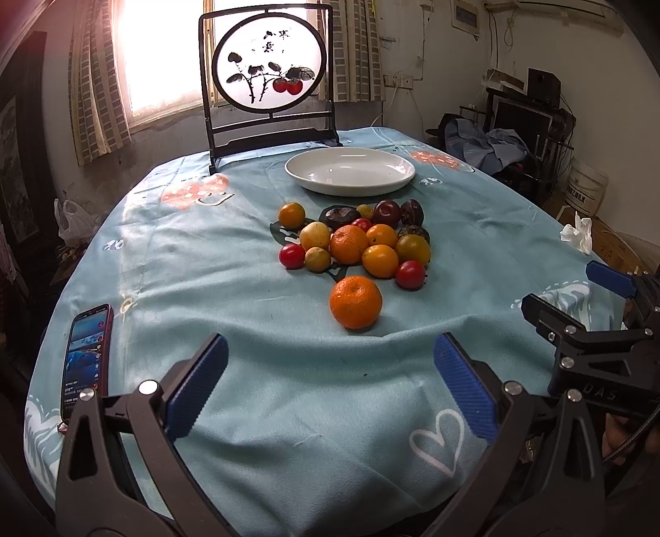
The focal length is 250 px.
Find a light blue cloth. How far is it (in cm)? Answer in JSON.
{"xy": [324, 429], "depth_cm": 13.6}
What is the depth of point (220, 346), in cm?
10.2
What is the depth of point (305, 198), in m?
0.427
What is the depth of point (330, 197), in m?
0.427
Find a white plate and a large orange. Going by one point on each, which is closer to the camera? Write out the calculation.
White plate: pixel (347, 172), depth ≈ 51.4 cm
Large orange: pixel (356, 300), depth ≈ 20.6 cm
Depths: 20.6 < 51.4
Closer: large orange
